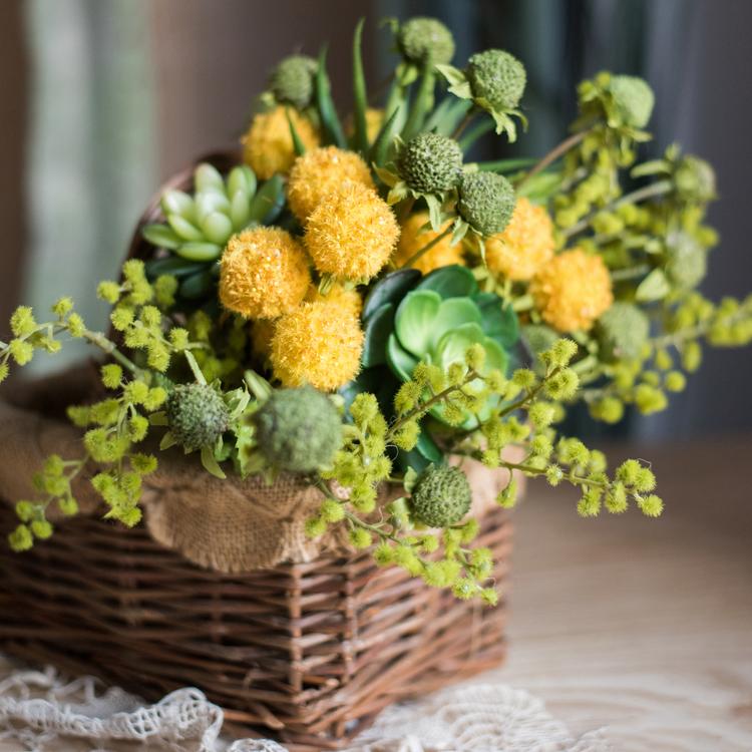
Input: How far would I have to move to get from the yellow pom-pom flower seen at (351, 234) to the green seed pod seen at (299, 429) in a straight line (centimetres)? No need to be exact. Spell it out.
Output: seven centimetres
Input: How far would I have to move to get from the green stem seen at (553, 155) to the narrow green leaf seen at (359, 91) in a straight line (centimetres)? No need to be exact. Spell it out.
Output: seven centimetres
Input: How far would I have to move to get from the surface at (565, 280) to the surface at (241, 195) in a straight line (centimetres)? No need to be exact. Spell it out.
Output: twelve centimetres
Input: How far would I have to move to get from the surface at (382, 319) to the surface at (273, 554) in a straight line (centimetres)? No need to be exact. Spell it out.
Output: nine centimetres
Input: distance camera the green stem seen at (553, 155)
(Unit: centimetres) No need to be exact. Spell it out.
Output: fifty-four centimetres
